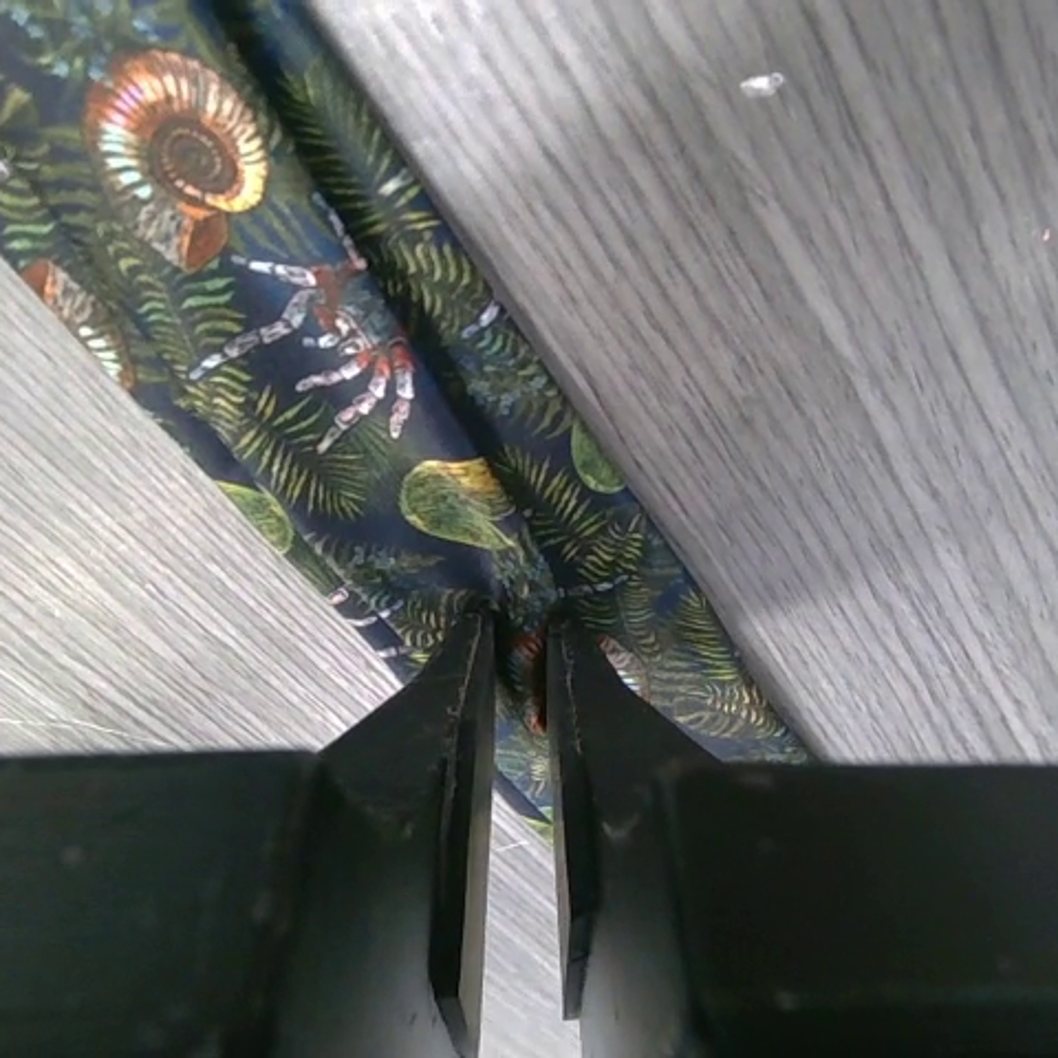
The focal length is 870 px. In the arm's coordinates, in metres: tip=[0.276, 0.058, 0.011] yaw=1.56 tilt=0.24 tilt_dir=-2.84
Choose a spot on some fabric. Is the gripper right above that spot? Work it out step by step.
Fabric: pixel (175, 166)
Going straight down, the gripper lands at: (522, 632)
Error right in the picture ≈ -0.043 m
Error up in the picture ≈ 0.077 m
Picture right, in the arm's axes = (cos(yaw), sin(yaw)) = (cos(1.56), sin(1.56)) = (0.011, 1.000)
Picture up, in the arm's axes = (-sin(yaw), cos(yaw)) = (-1.000, 0.011)
Move = error right · picture right + error up · picture up = -0.043 · (0.011, 1.000) + 0.077 · (-1.000, 0.011) = (-0.077, -0.042) m
Target = tip + move = (0.276, 0.058) + (-0.077, -0.042) = (0.199, 0.016) m
Length of the move = √((-0.077)² + (-0.042)²) = 0.088 m
Lined up (within 0.02 m)? 0.088 ≥ 0.02, so no
